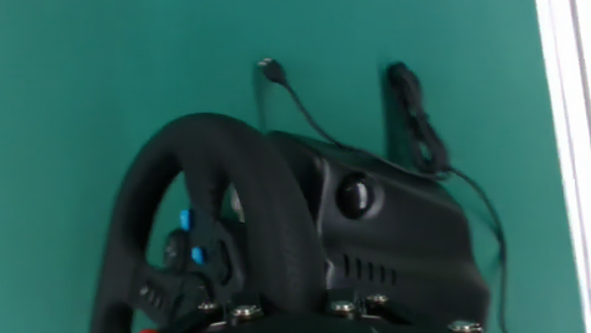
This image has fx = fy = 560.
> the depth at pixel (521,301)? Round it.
Estimated at 0.51 metres.
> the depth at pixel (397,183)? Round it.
Estimated at 0.41 metres.
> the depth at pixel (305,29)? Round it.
Estimated at 0.51 metres.
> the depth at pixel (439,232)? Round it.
Estimated at 0.43 metres.
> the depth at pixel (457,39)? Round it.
Estimated at 0.50 metres.
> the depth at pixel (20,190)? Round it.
Estimated at 0.54 metres.
